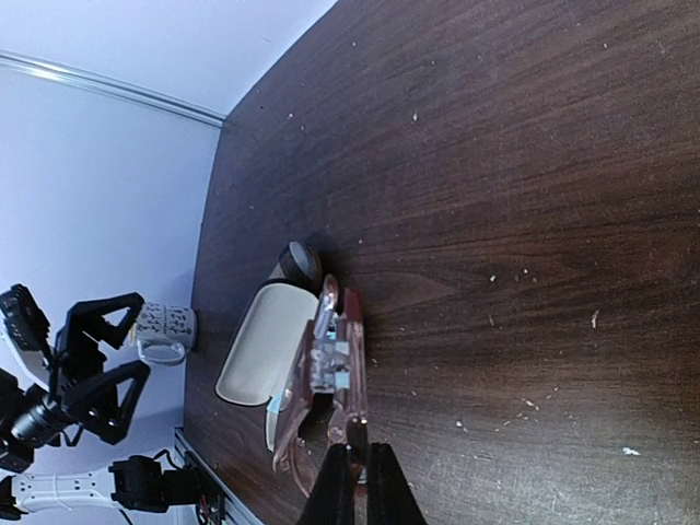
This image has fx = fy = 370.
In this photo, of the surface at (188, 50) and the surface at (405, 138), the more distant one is the surface at (188, 50).
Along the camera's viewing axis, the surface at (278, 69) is 57.5 centimetres out.
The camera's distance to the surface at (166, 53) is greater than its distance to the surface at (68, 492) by 23.0 centimetres.
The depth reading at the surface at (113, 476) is 41.0 centimetres.
